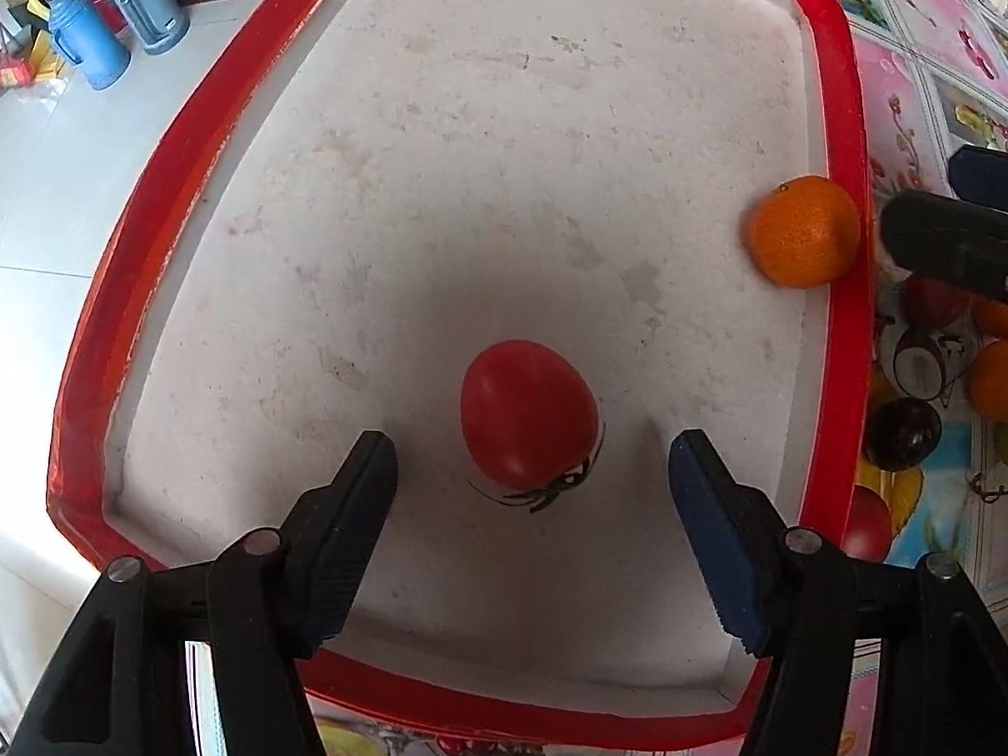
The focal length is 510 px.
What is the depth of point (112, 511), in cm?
10.1
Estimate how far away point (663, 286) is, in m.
0.150
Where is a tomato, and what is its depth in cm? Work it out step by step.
Location: (526, 407)
Edges: (487, 348), (562, 477)
Size in the image = √((562 − 487)² + (477 − 348)²) = 149 px
Real size ≈ 3.4 cm
Distance = focal length × real size / size in the image = 510 × 3.4 / 149 = 11.6 cm
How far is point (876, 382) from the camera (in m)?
0.157
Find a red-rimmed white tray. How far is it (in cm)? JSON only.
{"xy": [517, 106], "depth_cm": 16.0}
